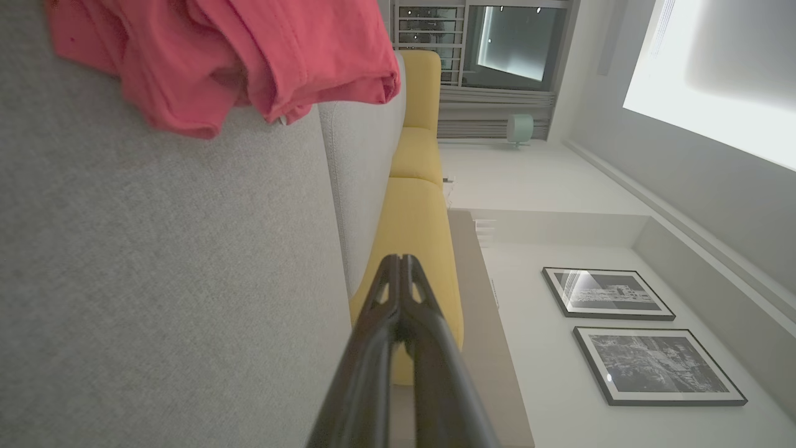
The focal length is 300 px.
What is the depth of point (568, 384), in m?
1.342
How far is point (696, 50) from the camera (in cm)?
205.5
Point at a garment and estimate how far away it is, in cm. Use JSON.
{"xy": [248, 56], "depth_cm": 11.7}
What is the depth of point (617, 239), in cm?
224.7
